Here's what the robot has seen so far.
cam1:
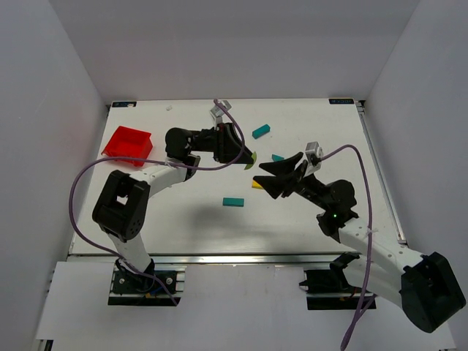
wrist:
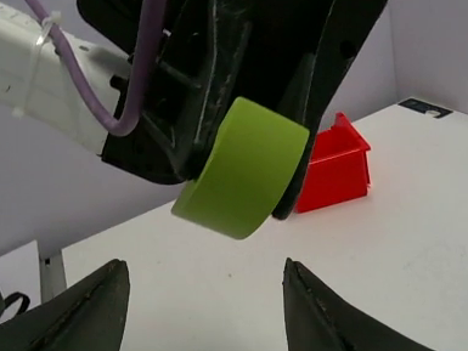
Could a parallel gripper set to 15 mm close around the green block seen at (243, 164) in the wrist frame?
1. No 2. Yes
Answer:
1. No
